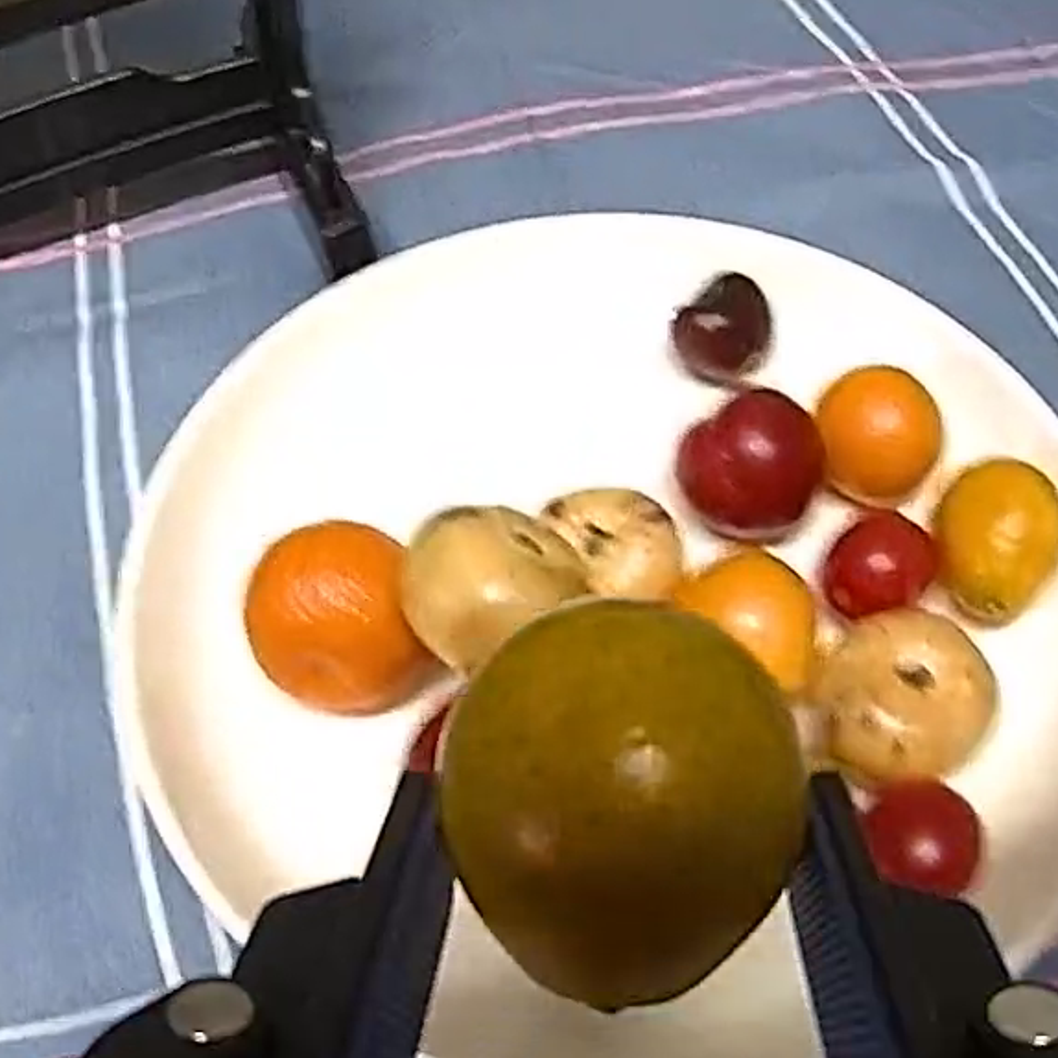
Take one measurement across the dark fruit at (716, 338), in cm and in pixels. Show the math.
Physical span ≈ 3.3 cm
Edges: (686, 369), (764, 291)
Span in pixels = √((764 − 686)² + (369 − 291)²) = 110 px
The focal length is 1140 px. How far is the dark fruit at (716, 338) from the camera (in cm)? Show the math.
Depth = focal length × physical span ÷ span in pixels = 1140 × 3.3 ÷ 110 = 34.2 cm
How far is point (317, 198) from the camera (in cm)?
35.6
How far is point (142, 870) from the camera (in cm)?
24.2
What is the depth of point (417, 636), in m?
0.236
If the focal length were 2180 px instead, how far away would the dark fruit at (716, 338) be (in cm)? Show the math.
Depth = focal length × physical span ÷ span in pixels = 2180 × 3.3 ÷ 110 = 65.4 cm
